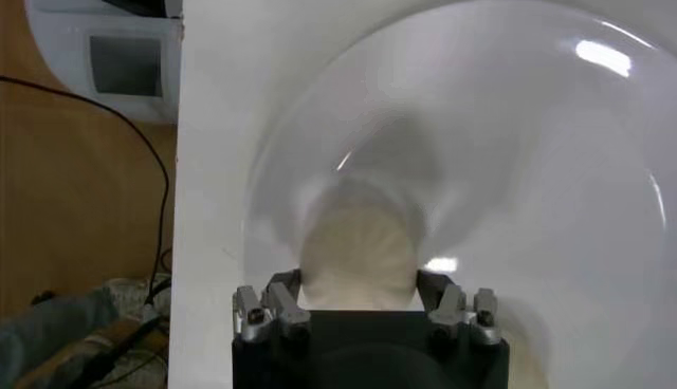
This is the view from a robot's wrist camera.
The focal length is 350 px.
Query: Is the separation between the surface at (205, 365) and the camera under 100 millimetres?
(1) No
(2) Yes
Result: 1
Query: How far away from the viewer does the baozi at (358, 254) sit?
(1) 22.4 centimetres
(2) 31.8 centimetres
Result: 1
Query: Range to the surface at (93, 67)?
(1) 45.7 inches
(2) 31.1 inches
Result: 2
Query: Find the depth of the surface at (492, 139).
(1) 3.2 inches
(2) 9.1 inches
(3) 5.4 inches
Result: 2
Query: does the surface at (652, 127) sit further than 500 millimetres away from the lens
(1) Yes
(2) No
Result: 2
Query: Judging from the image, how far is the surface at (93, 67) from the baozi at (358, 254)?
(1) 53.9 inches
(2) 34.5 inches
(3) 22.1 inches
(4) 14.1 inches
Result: 2
